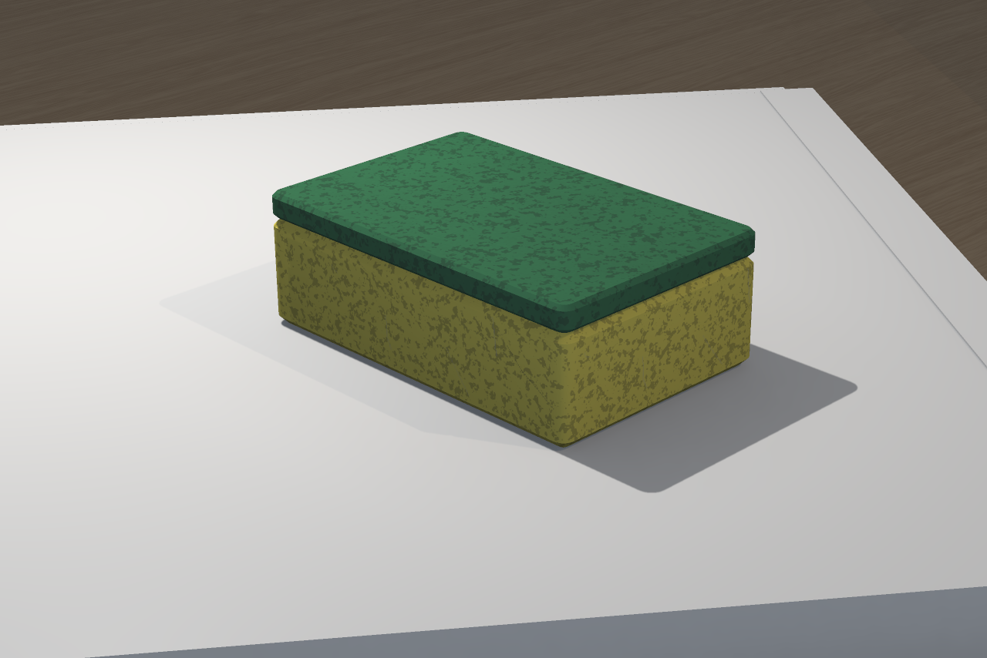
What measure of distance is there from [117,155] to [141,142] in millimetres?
11

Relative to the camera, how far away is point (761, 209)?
530mm

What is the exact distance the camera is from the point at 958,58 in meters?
2.12

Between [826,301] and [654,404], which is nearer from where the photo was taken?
[654,404]

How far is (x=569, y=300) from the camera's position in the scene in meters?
0.40

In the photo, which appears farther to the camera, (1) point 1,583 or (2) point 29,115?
(2) point 29,115

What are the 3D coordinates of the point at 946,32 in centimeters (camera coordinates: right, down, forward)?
(48.8, -31.9, 220.3)

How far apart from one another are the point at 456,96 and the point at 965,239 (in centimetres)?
56.9

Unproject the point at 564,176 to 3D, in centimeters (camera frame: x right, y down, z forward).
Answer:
(1.6, -3.5, 46.2)

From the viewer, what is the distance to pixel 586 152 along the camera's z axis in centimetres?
57.2

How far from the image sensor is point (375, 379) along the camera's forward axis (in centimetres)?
44.0

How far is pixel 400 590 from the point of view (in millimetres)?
362

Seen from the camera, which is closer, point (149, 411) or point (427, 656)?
point (427, 656)

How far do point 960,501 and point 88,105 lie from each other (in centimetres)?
169.8

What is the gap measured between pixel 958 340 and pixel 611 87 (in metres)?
1.60

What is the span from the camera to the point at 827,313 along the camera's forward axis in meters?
0.47

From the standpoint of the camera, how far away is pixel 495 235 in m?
0.43
